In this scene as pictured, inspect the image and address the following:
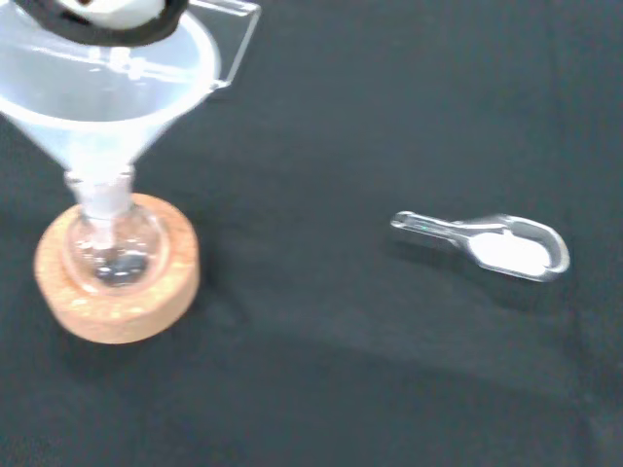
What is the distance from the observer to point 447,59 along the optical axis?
0.475 meters

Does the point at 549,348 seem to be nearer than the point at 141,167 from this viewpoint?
Yes

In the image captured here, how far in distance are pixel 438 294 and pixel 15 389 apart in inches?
9.11

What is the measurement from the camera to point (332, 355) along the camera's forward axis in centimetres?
32.4

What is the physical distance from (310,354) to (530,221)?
0.531ft

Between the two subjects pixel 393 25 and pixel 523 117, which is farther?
pixel 393 25

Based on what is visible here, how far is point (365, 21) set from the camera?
489 mm

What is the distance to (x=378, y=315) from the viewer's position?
341mm

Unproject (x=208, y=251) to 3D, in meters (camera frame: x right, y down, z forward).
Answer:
(-0.062, 0.010, 0.350)

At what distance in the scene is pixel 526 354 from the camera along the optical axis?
0.339 m

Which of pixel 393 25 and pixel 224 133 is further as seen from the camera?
pixel 393 25

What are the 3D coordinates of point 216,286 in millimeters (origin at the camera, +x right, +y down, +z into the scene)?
(-55, 30, 337)

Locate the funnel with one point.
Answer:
(102,92)

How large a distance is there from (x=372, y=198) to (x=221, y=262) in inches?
4.27

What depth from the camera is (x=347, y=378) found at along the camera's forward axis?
1.041ft

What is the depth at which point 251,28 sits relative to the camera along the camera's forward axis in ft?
1.527

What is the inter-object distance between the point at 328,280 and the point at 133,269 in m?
0.114

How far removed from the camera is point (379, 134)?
1.380 ft
